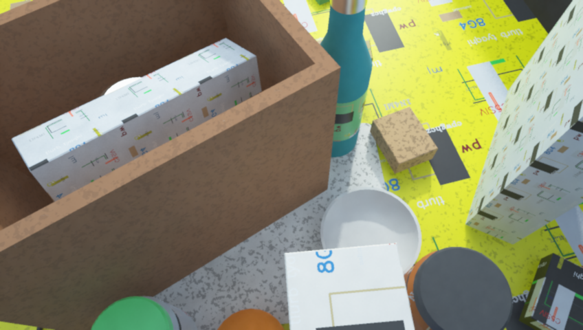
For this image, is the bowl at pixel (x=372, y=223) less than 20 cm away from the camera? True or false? False
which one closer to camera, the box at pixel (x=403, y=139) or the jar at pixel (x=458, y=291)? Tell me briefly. The jar, by the look of it.
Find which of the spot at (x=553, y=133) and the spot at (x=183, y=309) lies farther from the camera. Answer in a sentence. The spot at (x=183, y=309) is deeper.
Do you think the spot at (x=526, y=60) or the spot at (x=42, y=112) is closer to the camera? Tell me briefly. Closer: the spot at (x=42, y=112)
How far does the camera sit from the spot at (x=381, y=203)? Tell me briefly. 46.1 cm, roughly.
